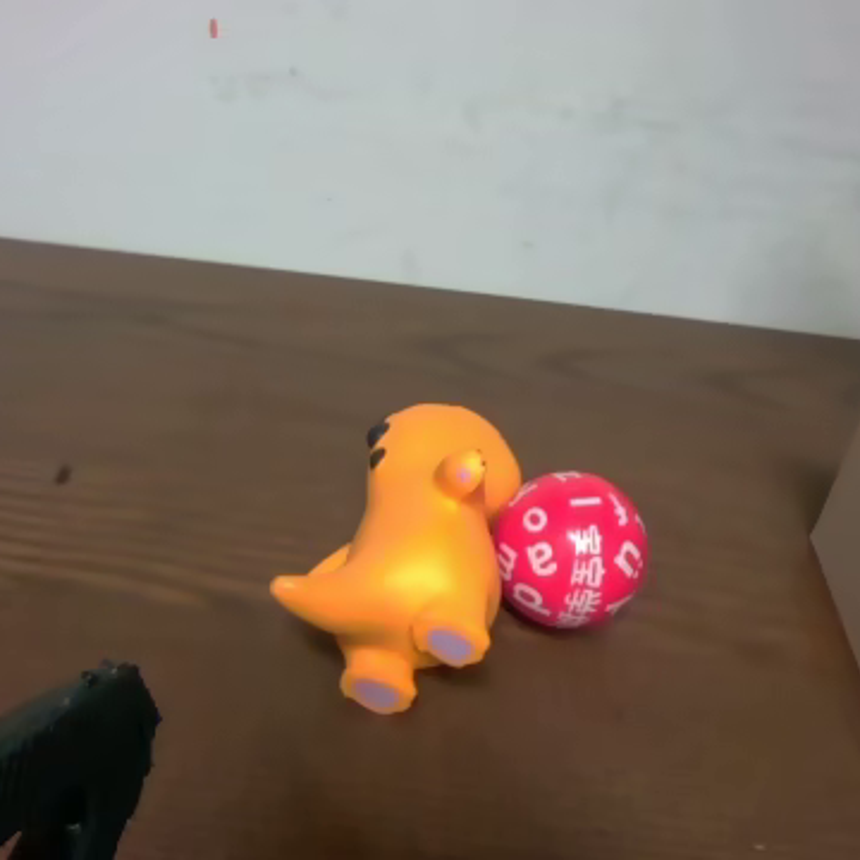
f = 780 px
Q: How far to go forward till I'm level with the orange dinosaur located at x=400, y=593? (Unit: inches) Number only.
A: 5.3
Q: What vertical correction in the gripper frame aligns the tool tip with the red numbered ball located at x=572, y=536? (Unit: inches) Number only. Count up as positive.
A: -3.6
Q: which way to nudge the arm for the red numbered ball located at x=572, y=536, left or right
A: right
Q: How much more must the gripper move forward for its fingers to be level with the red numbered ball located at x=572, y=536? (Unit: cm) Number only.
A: 17.4
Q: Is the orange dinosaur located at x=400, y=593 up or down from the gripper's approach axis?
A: down
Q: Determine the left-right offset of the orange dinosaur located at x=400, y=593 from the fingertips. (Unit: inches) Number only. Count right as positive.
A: -1.3
